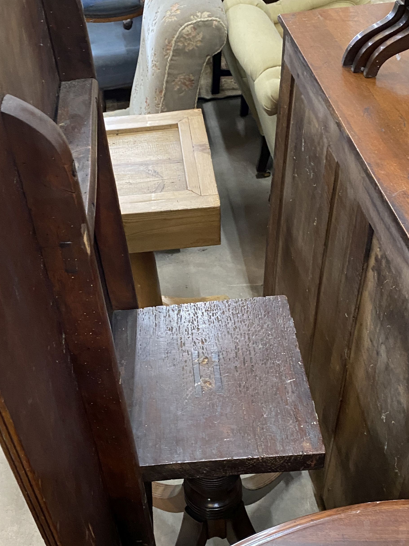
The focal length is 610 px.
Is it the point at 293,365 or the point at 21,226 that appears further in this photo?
the point at 293,365

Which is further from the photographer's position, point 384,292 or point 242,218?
point 242,218

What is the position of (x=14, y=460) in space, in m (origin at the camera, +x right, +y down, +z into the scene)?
(-0.16, 0.16, 0.51)

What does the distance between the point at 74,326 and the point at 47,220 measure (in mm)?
143

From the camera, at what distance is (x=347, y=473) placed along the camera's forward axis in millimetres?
1265

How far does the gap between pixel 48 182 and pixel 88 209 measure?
0.40 ft

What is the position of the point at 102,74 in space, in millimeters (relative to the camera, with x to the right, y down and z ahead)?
(-444, -860, 2653)

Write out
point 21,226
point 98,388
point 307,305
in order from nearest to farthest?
point 21,226
point 98,388
point 307,305

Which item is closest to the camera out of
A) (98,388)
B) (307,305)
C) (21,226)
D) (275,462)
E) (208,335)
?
(21,226)

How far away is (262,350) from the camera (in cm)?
110

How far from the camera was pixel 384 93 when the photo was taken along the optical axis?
114 centimetres

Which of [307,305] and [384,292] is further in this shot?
[307,305]

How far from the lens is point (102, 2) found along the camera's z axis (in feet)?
7.79

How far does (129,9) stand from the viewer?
243 cm

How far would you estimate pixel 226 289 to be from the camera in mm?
2255

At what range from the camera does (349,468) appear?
1245 millimetres

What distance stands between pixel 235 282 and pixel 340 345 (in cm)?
108

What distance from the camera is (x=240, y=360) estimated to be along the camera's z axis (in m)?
1.08

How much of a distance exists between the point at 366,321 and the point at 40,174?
27.5 inches

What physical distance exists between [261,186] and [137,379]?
180 centimetres

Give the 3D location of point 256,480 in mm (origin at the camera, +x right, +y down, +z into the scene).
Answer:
(137, 553, 1636)

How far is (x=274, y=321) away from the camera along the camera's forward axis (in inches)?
45.5

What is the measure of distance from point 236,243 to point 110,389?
175 cm
